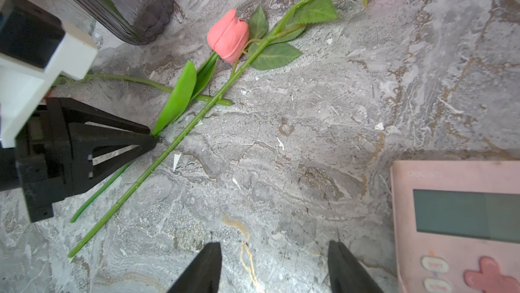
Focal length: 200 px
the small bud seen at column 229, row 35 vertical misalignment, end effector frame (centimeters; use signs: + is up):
+8
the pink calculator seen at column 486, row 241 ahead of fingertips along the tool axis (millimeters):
14
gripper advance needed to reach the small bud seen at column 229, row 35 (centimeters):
16
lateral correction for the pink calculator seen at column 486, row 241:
right
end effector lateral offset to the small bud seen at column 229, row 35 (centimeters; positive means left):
+5
